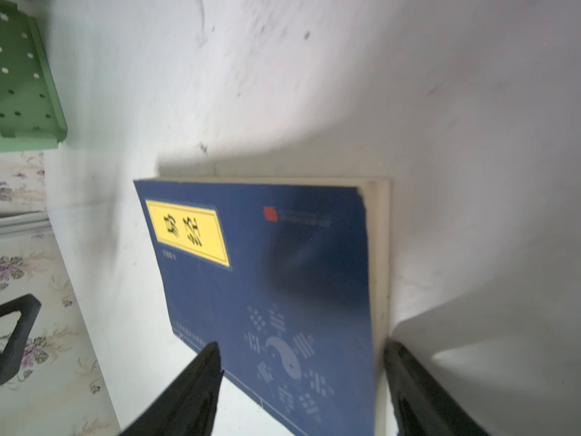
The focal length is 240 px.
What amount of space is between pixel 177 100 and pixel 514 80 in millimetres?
154

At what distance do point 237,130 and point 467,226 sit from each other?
0.101 metres

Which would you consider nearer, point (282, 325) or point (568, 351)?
point (568, 351)

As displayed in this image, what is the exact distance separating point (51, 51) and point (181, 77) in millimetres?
287

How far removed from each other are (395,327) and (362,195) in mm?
50

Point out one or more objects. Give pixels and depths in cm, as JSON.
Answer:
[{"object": "yellow label", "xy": [187, 232], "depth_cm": 14.3}]

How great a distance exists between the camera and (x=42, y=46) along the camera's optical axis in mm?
341

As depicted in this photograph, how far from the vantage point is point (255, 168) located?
4.63 inches

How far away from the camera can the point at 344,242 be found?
0.077 m

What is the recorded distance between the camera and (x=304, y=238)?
0.087 m

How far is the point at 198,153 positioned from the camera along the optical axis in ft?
0.476

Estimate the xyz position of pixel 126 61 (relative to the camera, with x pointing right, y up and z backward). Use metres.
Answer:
(-0.117, 0.104, -0.178)

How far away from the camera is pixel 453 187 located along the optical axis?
0.219 feet

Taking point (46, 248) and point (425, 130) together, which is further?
point (46, 248)

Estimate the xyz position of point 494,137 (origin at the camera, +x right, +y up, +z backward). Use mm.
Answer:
(51, 19, -59)

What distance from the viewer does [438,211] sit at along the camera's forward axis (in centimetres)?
7.0

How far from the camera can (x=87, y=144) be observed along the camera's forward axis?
0.273m

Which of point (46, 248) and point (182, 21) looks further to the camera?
point (46, 248)
